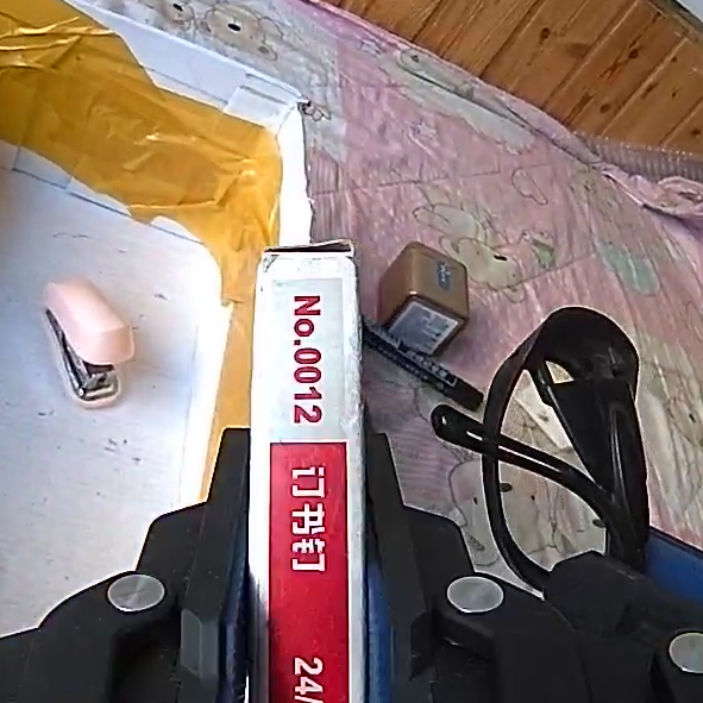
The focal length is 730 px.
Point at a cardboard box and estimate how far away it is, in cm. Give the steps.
Position in the image: (305, 382)
Edges: (251, 498), (363, 498)
Size in the image = 363 − 251 = 112 px
True size ≈ 1.4 cm
Depth = focal length × true size ÷ size in the image = 730 × 1.4 ÷ 112 = 9.1 cm
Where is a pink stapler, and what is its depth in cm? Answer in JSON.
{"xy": [94, 339], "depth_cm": 31.1}
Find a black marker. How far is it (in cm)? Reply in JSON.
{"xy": [444, 377], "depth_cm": 45.3}
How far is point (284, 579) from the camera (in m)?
0.086
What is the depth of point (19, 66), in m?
0.346
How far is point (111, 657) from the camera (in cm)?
6.8
